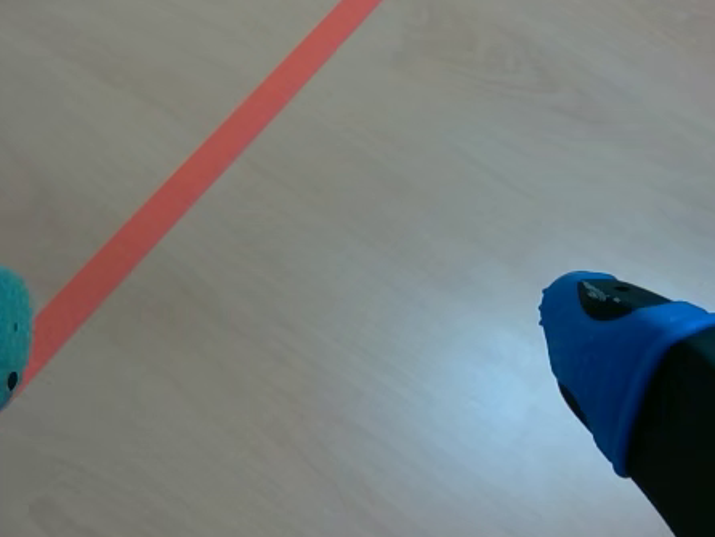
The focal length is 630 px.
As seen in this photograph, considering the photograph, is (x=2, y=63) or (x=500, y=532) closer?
(x=500, y=532)

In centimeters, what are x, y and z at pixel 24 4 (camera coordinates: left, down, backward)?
(19.8, -15.8, -36.9)

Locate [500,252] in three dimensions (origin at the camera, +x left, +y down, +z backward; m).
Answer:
(-0.074, -0.008, -0.327)

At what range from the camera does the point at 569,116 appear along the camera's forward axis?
1.208ft

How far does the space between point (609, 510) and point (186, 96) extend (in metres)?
0.301

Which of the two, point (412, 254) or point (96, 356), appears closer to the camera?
point (96, 356)

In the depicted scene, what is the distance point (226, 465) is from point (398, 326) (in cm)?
10.2

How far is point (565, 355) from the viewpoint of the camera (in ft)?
0.345

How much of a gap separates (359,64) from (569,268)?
0.167m

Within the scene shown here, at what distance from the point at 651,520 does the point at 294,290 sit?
19.5 cm

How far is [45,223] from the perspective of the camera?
310 millimetres

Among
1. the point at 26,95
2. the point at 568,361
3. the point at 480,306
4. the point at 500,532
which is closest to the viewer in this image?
the point at 568,361

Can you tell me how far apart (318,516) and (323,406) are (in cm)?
4.8

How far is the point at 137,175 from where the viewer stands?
326 millimetres

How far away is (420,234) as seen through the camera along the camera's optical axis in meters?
0.327

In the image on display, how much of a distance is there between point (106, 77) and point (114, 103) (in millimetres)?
19

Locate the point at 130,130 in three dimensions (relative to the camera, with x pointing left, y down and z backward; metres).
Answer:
(0.123, -0.075, -0.337)

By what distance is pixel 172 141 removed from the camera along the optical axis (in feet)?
1.104

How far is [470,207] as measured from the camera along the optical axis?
33.6cm

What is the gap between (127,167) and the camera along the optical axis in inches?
12.91

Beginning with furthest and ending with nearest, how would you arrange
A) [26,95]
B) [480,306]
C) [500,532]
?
[26,95] → [480,306] → [500,532]

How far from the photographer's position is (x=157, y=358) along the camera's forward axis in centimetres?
28.7

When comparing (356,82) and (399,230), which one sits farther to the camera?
(356,82)
